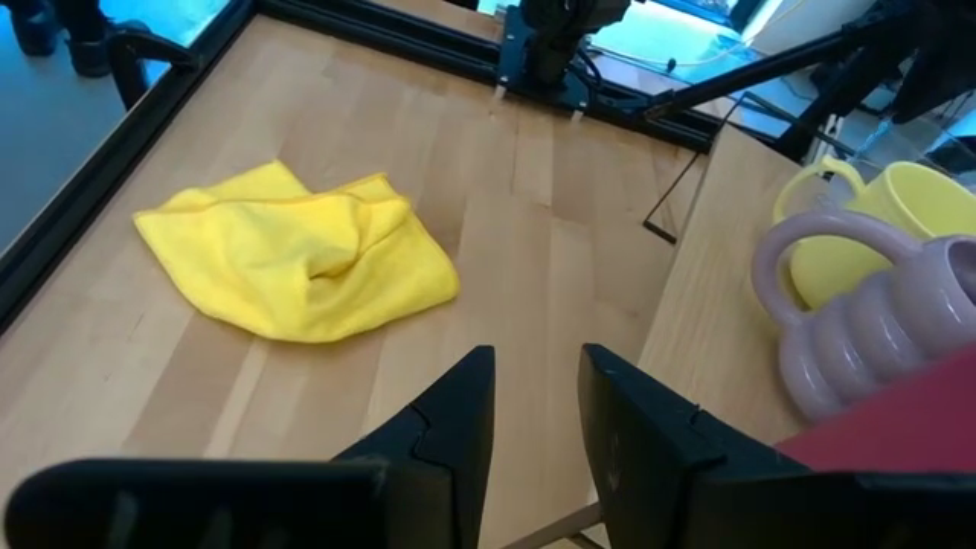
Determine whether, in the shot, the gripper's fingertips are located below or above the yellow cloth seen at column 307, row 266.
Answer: below
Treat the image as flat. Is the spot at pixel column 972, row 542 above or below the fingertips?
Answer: below
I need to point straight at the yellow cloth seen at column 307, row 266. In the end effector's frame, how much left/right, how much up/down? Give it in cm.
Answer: 14.4 to the left, then 5.6 down
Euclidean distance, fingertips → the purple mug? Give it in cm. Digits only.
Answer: 21.9
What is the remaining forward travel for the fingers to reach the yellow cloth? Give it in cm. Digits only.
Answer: 23.8
